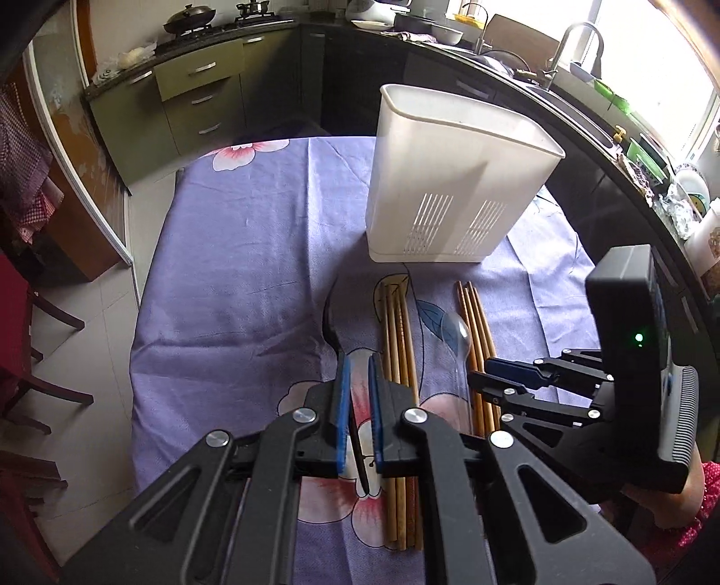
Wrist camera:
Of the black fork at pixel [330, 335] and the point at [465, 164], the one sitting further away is the black fork at pixel [330, 335].
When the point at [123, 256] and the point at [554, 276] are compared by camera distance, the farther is the point at [123, 256].
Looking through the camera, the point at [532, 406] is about 13.2 cm away.
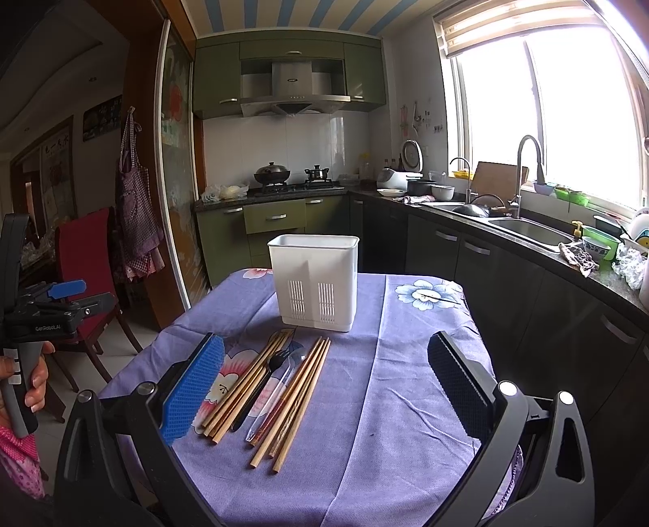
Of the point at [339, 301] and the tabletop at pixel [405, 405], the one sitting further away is the point at [339, 301].
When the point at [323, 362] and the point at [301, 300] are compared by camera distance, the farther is the point at [301, 300].
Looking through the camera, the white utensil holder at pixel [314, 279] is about 40.3 cm away.
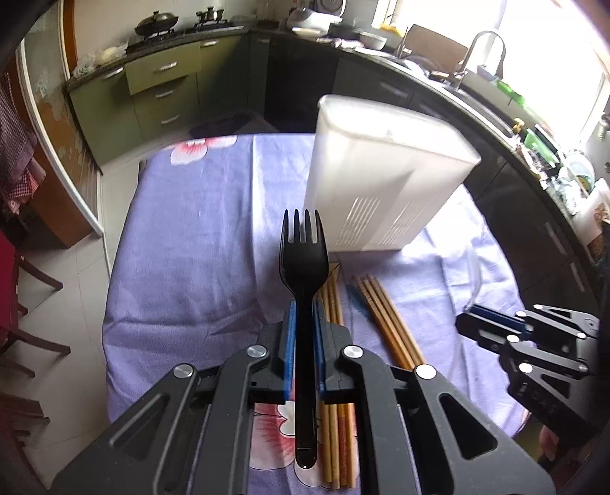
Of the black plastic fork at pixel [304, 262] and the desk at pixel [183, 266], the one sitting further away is the desk.
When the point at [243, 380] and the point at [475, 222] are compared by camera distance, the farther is the point at [475, 222].
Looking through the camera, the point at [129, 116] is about 104.8 cm away.
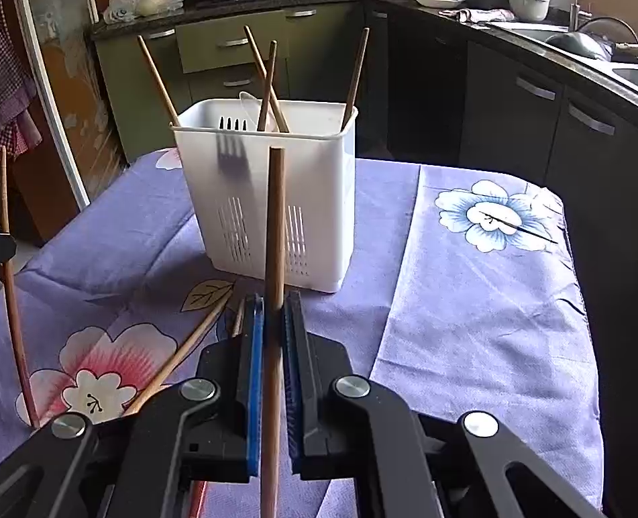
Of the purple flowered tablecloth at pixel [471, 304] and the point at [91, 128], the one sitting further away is the point at [91, 128].
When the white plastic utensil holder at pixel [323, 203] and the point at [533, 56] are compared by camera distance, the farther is the point at [533, 56].
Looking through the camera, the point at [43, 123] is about 115.7 cm away.
